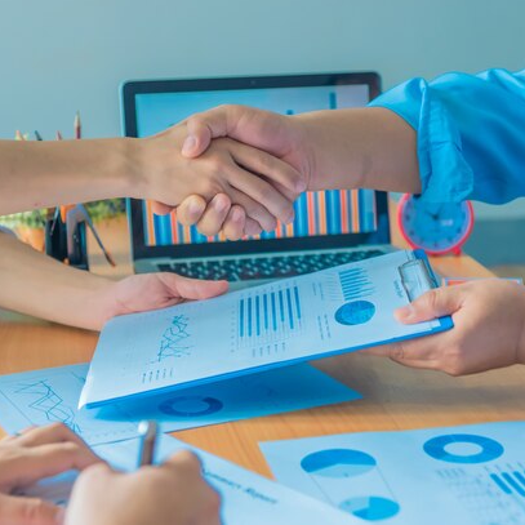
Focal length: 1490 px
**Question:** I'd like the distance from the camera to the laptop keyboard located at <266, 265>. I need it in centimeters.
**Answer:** Roughly 172.7 centimeters.

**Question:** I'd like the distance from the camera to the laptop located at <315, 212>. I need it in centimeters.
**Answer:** Roughly 179.2 centimeters.

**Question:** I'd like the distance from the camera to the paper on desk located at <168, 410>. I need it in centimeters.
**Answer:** Roughly 128.6 centimeters.

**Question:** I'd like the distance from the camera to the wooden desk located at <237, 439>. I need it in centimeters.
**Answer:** Roughly 123.5 centimeters.

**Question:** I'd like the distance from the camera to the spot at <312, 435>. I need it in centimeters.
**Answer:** Roughly 123.7 centimeters.

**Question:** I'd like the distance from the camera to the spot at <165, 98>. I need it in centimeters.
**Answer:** Roughly 180.9 centimeters.

